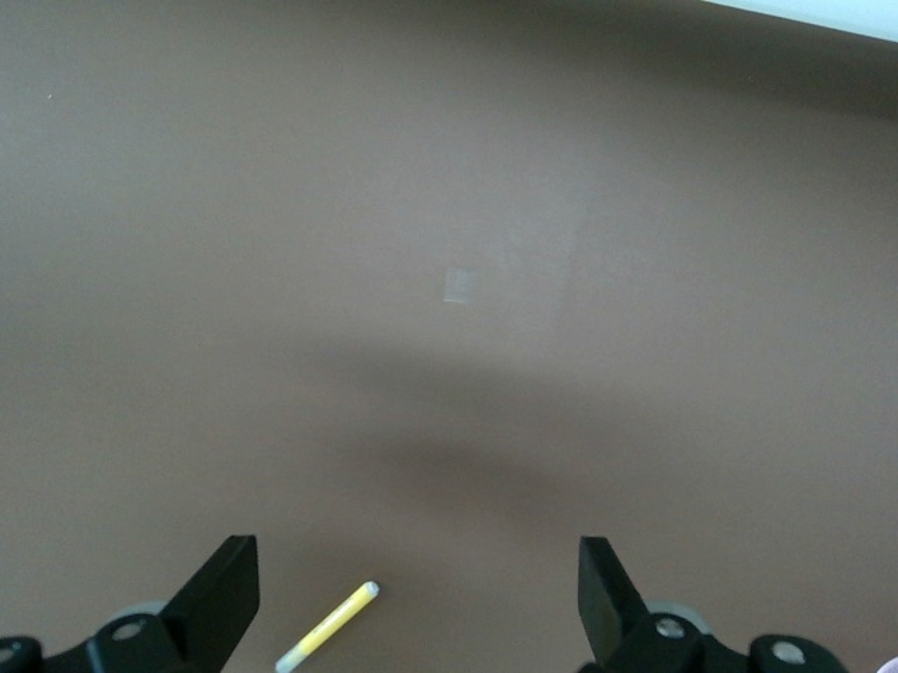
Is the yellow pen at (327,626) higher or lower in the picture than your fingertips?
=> lower
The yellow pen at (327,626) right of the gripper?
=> no
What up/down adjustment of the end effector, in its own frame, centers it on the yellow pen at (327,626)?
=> 241 mm down
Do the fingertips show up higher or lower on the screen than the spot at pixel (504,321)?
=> lower
